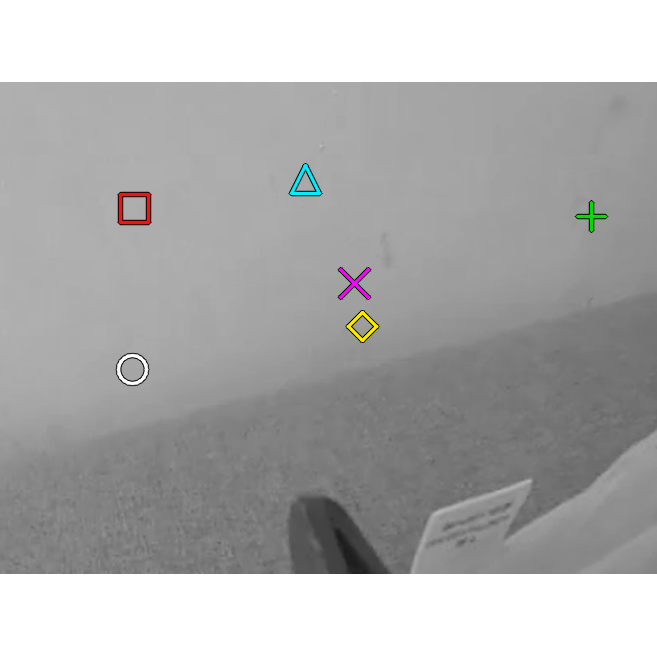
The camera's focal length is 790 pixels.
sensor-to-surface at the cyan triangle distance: 0.41 meters
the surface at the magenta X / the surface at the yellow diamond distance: 0.03 meters
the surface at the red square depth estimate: 0.38 meters
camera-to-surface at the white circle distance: 0.44 meters
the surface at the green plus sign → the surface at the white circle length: 0.27 meters
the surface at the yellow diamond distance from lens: 0.47 meters
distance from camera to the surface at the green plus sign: 0.48 meters
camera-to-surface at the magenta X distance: 0.45 meters
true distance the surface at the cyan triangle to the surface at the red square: 0.09 meters
